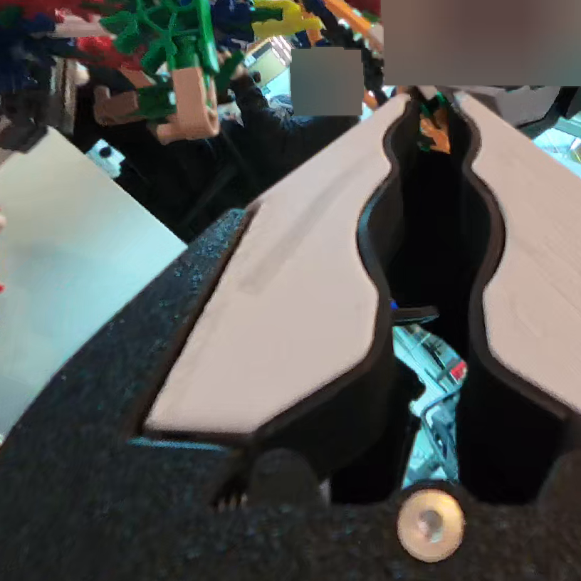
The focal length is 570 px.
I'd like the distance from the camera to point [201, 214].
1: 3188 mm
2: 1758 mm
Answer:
2
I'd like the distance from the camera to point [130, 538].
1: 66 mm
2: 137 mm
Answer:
1
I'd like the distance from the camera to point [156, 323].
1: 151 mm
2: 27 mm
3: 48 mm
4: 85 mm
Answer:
4
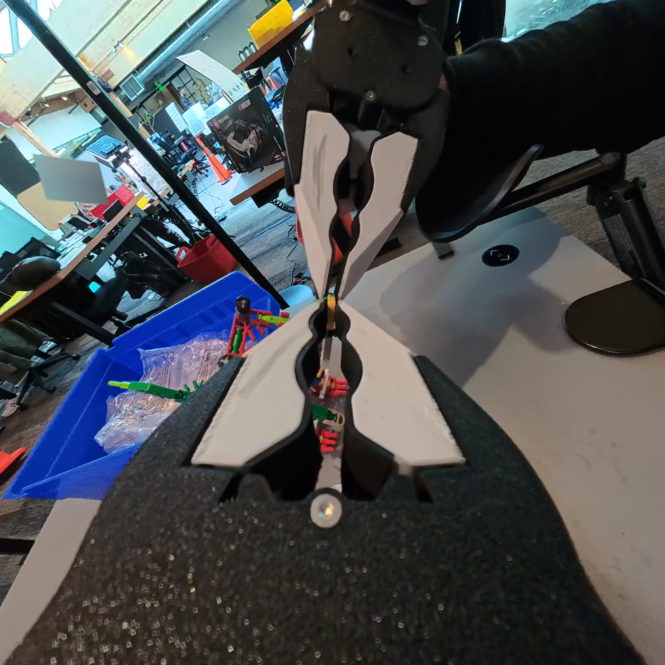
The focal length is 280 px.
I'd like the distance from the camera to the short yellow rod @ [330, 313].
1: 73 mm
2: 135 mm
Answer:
2
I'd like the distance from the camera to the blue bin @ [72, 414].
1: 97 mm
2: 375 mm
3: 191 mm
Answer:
2
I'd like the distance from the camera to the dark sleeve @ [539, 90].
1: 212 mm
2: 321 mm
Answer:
1
